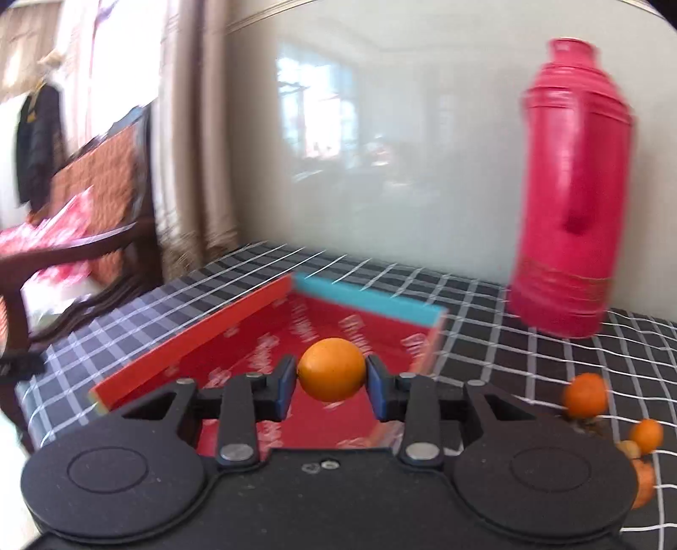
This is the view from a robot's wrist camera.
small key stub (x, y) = No small key stub visible.
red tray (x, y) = x=191, y=336
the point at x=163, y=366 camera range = 21.2 cm.
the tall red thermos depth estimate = 23.0 cm.
